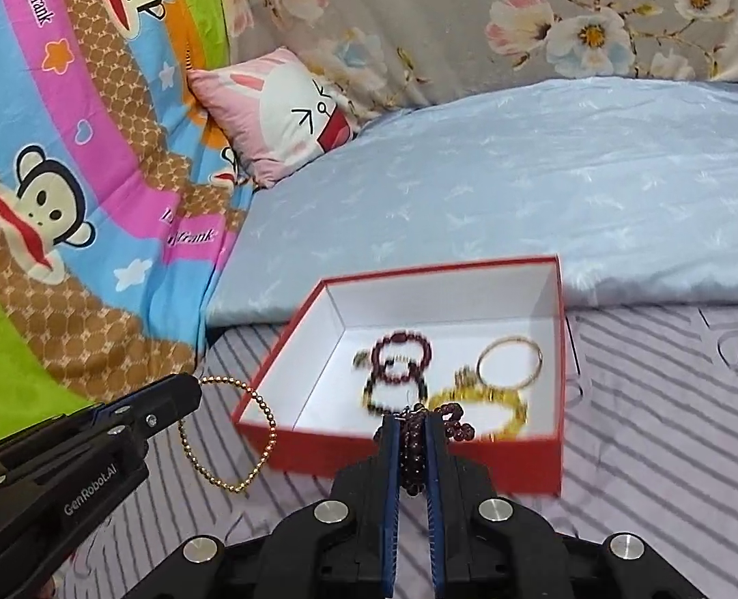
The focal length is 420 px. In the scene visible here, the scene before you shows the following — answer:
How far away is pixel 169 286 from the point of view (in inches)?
22.18

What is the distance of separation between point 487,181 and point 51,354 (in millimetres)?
617

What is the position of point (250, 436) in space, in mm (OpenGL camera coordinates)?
(-89, -100, -293)

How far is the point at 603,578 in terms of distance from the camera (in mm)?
54

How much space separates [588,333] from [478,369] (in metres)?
0.101

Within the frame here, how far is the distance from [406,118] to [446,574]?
3.443ft

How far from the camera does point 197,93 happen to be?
850mm

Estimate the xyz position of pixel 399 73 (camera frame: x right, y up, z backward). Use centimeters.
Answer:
(6.7, 60.0, -100.6)

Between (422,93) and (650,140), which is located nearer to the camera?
(650,140)

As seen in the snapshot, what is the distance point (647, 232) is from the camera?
0.359 metres

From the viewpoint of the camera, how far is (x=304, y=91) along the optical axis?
97.0cm

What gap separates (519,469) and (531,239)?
10.43 inches

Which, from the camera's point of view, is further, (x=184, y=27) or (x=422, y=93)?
(x=422, y=93)

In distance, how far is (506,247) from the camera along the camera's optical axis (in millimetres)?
415

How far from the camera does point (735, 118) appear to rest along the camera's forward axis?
567 mm

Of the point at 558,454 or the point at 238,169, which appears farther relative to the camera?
the point at 238,169

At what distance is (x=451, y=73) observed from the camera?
3.185 ft

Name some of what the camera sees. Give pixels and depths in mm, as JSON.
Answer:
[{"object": "purple beads", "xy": [412, 446], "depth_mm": 119}]
